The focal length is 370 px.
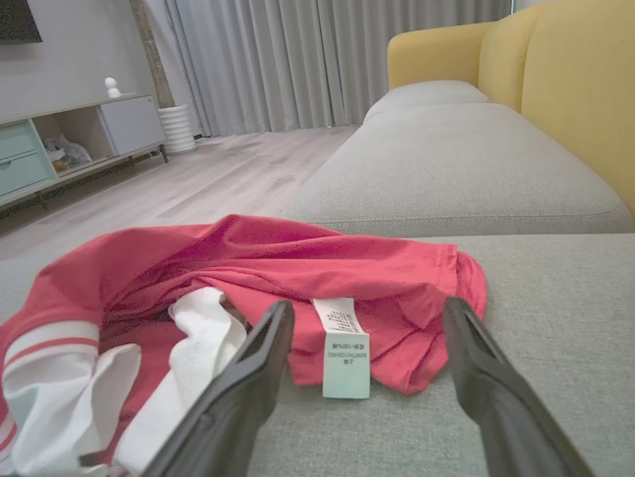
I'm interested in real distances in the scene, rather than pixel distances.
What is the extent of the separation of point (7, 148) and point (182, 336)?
2296mm

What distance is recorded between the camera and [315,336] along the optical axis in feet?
0.626

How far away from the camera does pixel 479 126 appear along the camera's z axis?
2.946 ft

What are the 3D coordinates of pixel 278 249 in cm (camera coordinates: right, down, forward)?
(-2.7, 0.8, 26.3)

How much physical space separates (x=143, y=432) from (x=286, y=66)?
3.762 metres

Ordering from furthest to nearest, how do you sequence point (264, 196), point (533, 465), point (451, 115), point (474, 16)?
point (474, 16) > point (264, 196) > point (451, 115) > point (533, 465)

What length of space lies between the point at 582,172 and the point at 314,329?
1.911ft

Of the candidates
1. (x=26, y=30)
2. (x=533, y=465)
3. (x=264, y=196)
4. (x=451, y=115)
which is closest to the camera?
(x=533, y=465)

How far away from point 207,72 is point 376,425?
410.2 centimetres

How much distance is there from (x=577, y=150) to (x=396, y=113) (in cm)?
65.6

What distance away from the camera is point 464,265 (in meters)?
0.266

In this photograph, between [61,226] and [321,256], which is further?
[61,226]

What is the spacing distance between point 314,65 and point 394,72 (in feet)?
3.700

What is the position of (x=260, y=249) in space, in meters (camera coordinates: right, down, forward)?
(-0.038, 0.008, 0.261)

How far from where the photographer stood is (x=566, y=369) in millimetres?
178

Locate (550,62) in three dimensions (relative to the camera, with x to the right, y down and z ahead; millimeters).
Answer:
(637, -484, 989)

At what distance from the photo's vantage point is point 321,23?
3339 millimetres

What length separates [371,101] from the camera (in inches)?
136.25

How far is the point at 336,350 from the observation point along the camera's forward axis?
0.188 meters

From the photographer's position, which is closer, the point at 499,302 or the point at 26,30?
the point at 499,302

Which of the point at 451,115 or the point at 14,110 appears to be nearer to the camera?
the point at 451,115

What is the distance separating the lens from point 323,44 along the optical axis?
3398 mm

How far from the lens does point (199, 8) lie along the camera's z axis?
11.741 feet
